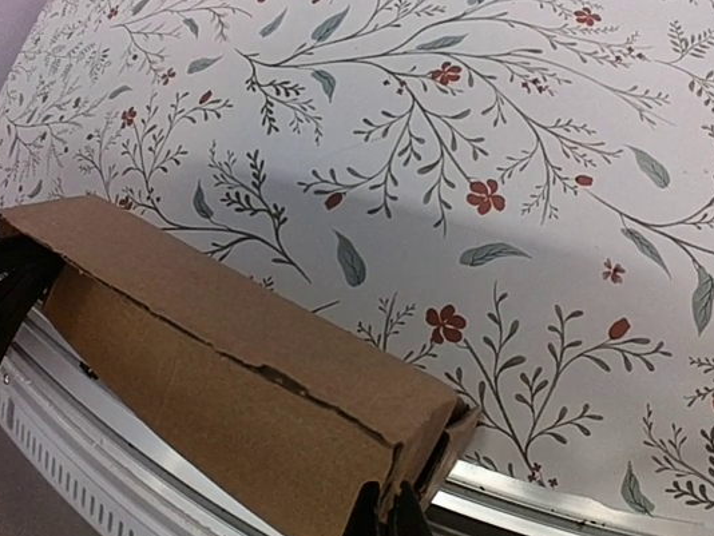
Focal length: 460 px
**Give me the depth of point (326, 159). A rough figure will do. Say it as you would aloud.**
Twenty-four centimetres

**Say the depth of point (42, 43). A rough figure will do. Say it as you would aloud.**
Forty-three centimetres

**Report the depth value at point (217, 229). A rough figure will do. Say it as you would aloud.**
Twenty-six centimetres

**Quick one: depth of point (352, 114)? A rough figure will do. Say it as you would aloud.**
Twenty-four centimetres

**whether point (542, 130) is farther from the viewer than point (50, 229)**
Yes

